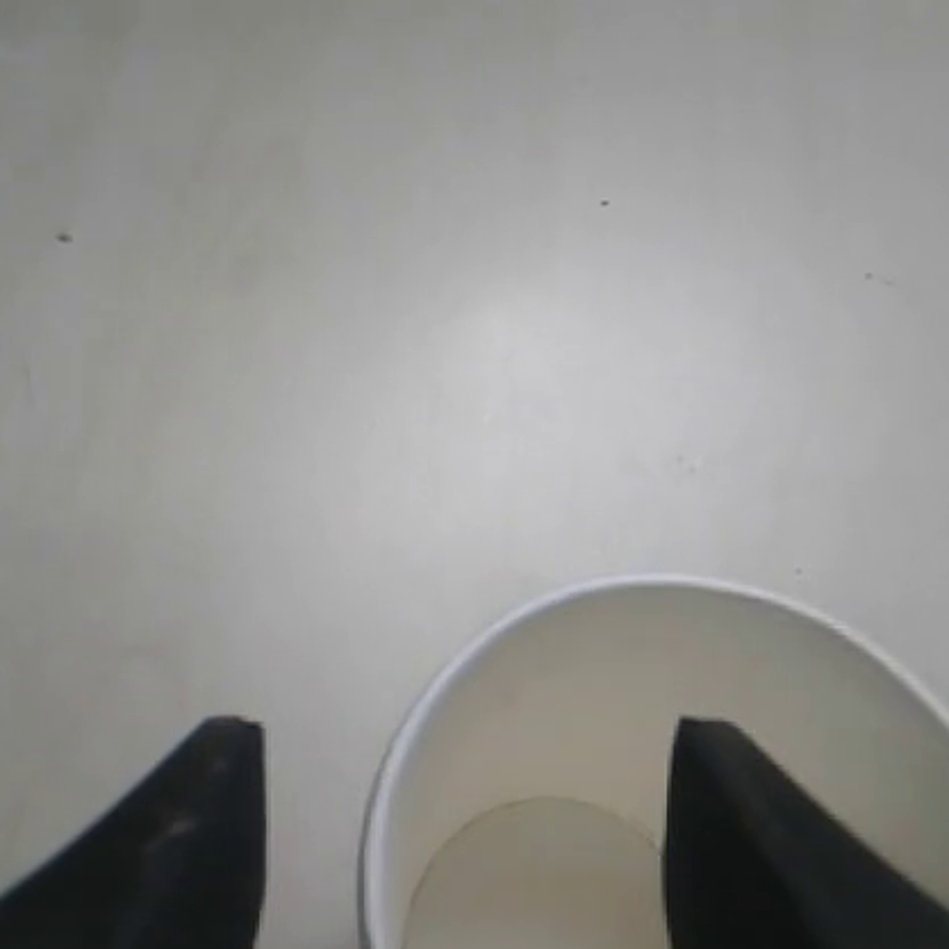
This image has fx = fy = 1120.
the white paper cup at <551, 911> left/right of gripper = right
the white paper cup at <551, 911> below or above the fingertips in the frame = below
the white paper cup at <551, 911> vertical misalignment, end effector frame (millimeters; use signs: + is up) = -63
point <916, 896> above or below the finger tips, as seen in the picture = below
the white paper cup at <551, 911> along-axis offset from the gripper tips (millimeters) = 56
